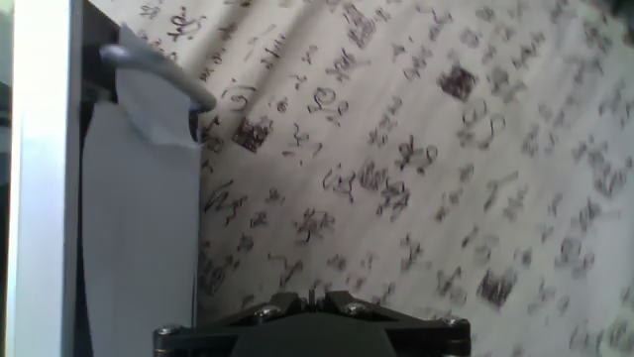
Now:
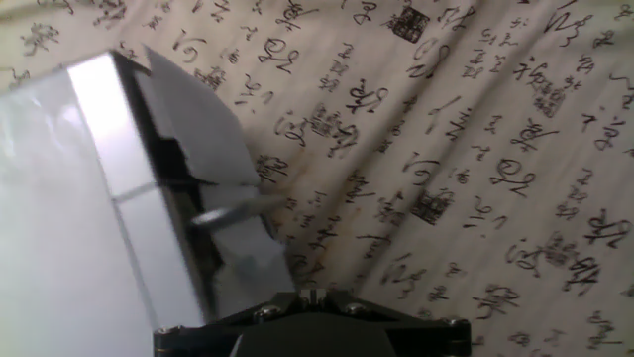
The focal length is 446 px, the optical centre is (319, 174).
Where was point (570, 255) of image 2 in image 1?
[382, 180]
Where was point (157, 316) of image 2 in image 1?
out of view
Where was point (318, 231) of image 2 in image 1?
hidden
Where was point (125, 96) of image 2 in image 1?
out of view
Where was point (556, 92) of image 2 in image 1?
[368, 24]
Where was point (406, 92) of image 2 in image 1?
[223, 19]
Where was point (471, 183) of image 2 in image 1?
[289, 112]
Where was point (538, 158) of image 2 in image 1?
[351, 87]
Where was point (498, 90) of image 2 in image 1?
[315, 21]
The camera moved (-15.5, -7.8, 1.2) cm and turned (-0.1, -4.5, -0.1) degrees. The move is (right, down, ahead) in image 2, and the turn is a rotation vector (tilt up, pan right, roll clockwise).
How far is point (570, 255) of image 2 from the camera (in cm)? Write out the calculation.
Same point in image 1: (382, 180)
Lens distortion: small
Without the rotation = (382, 180) rotated by (0.1, 4.5, 0.1) degrees = (418, 179)
Shift in x = 418 - 570 = -152 px
Pixels from centre = 418 - 319 = 99 px
Depth = (focal length * move right - pixels from centre * move ahead) / shift = (446 * (-15.5) - 99 * 1.2) / (-152) = (-6913 - 118.8) / (-152) = -7031.8 / (-152) = 46.3 cm
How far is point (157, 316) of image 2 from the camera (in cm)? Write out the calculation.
Same point in image 1: out of view, so can't triangulate
Depth by eye ~ 22.6 cm
